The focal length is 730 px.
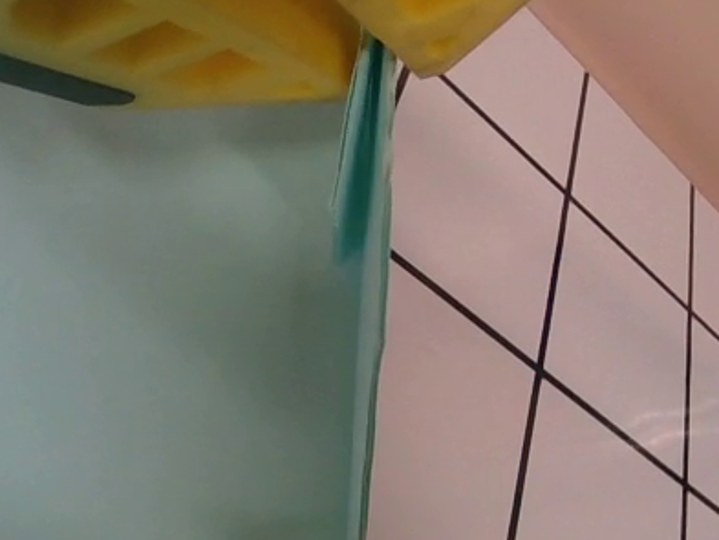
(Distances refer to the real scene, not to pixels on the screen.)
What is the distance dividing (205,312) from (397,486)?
0.263 ft

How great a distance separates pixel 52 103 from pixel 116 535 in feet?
0.370

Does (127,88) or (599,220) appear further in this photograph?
(599,220)

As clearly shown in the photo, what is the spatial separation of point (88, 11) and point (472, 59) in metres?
0.285

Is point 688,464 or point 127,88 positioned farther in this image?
point 688,464

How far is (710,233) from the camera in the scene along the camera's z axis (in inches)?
16.97

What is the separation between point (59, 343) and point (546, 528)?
6.97 inches

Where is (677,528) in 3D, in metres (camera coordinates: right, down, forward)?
(0.136, 0.110, 0.302)

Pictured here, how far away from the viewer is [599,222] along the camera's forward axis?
0.355 metres

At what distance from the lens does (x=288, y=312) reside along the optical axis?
8.31 inches

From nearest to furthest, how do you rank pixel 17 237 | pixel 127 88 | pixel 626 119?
1. pixel 127 88
2. pixel 17 237
3. pixel 626 119

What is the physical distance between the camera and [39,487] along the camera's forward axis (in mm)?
156

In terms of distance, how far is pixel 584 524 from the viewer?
0.873 feet

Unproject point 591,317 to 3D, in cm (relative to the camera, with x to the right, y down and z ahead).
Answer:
(10.2, 2.1, 32.0)

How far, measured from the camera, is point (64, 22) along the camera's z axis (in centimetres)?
7.2

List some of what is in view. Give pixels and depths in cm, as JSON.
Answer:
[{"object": "paper box", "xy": [48, 361], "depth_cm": 16.7}, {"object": "desk", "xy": [613, 432], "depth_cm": 29.9}]

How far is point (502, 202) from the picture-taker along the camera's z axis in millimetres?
309

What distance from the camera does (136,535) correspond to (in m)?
0.164
